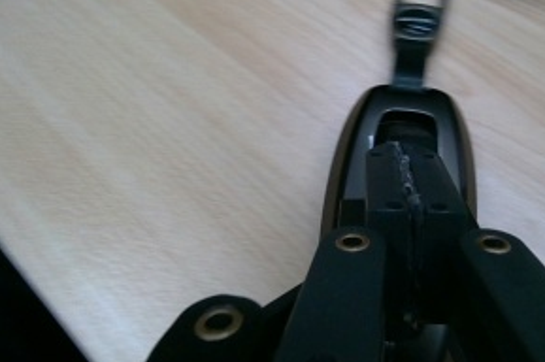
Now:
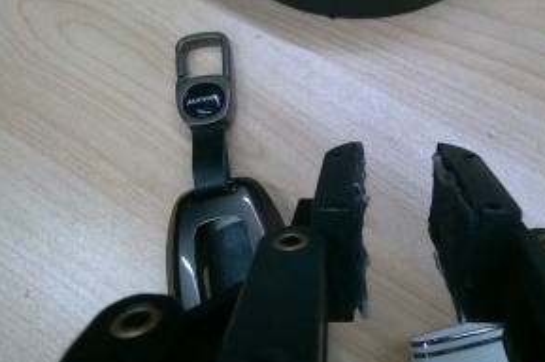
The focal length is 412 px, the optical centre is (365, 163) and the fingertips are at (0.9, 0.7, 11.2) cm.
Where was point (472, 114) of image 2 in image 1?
out of view
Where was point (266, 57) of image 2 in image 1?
[469, 12]
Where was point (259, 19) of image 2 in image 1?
out of view
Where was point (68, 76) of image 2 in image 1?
[275, 7]
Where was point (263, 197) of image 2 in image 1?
[455, 110]
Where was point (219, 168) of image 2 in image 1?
[418, 78]
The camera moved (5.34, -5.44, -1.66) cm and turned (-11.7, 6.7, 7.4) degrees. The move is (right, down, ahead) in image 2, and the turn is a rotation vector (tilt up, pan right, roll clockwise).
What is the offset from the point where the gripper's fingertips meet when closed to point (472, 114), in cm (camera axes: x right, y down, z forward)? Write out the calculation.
In image 1: out of view, so can't triangulate
Depth by eye ≈ 16.8 cm
Right of the camera = (x − centre x) × depth / focal length = (472 − 365) × 16.8 / 412 = 4.4 cm
Down from the camera = (y − centre y) × depth / focal length = (114 − 163) × 16.8 / 412 = -2.0 cm
Offset = (right, down, depth) − fingertips = (4.4, -2.0, 16.8) − (0.9, 0.7, 11.2) = (3.5, -2.7, 5.6) cm
Would the fingertips close on that exact spot? no
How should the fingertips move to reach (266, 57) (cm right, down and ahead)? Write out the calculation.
In image 1: (469, 12)
Lens distortion: small
With the camera's turn undone = (469, 12) rotated by (11.7, -6.7, -7.4) degrees = (400, -99)
Shift in y = -99 − 57 = -156 px
Pixels from centre = -99 − 163 = -262 px
Depth = (focal length × move down − pixels from centre × move ahead) / shift = (412 × (-5.44) − (-262) × (-1.66)) / (-156) = (-2241.28 − 434.92) / (-156) = -2676.2 / (-156) = 17.2 cm
Right of the camera = (x − centre x) × depth / focal length = (266 − 365) × 17.2 / 412 = -4.1 cm
Down from the camera = (y − centre y) × depth / focal length = (57 − 163) × 17.2 / 412 = -4.4 cm
Offset = (right, down, depth) − fingertips = (-4.1, -4.4, 17.2) − (0.9, 0.7, 11.2) = (-5.0, -5.1, 6.0) cm
Would the fingertips close on that exact spot? no
